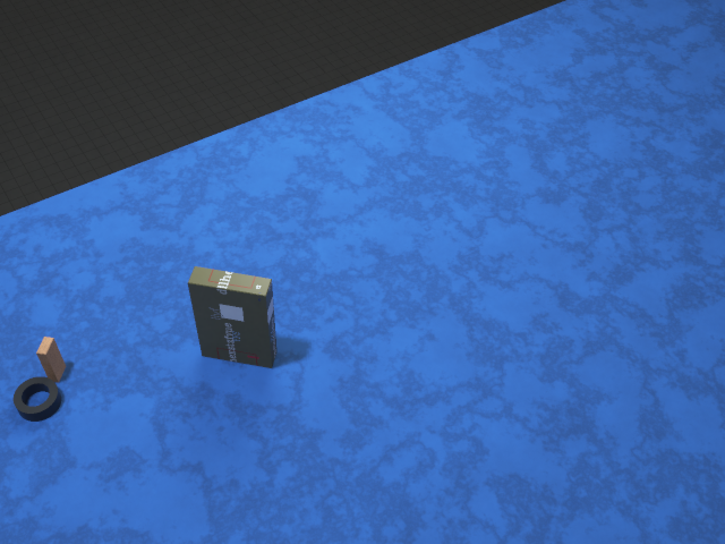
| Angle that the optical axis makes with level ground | 50° |
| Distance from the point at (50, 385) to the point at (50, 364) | 2.8 cm |
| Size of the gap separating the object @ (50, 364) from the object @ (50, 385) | 0.5 cm |
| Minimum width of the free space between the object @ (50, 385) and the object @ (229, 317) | 17.4 cm |
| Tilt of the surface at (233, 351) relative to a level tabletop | 90° |
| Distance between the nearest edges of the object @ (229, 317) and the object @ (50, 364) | 16.8 cm |
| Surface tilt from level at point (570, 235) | 0° |
